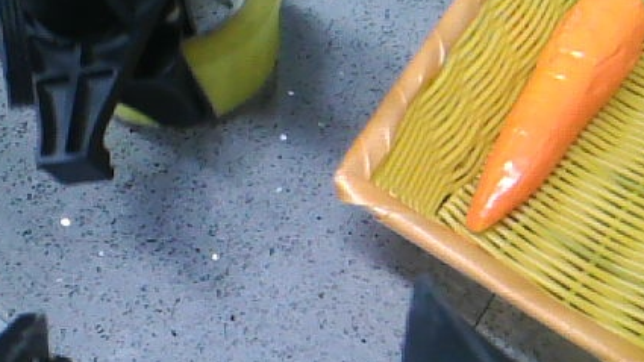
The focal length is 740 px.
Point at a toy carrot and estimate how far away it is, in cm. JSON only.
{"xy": [593, 50], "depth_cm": 33.6}
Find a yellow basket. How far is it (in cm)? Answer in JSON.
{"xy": [600, 258], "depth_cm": 32.2}
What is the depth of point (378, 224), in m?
0.34
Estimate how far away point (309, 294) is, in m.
0.33
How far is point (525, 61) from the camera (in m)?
0.36
